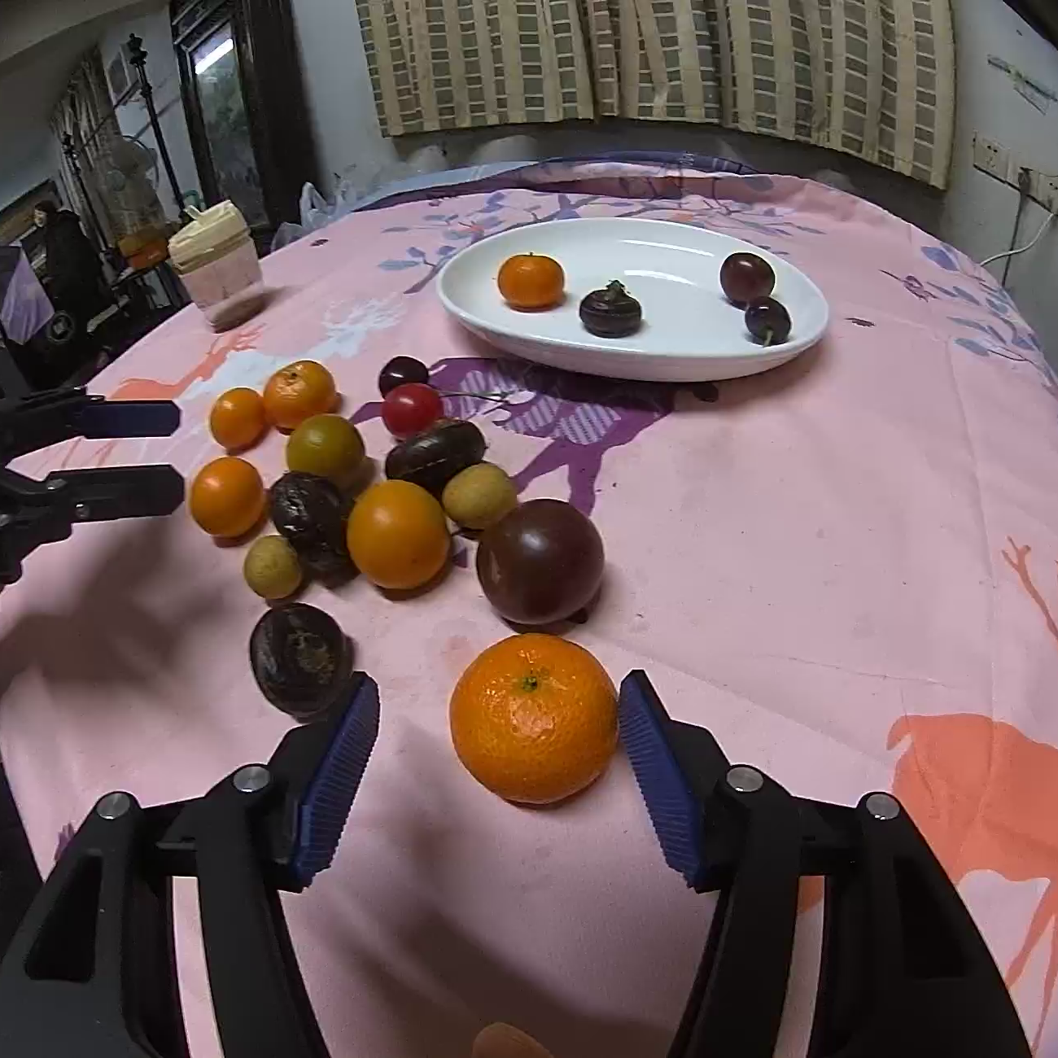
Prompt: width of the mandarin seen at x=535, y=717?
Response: Around 4.2 centimeters across.

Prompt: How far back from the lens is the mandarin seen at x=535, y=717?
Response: Its depth is about 11.1 centimeters.

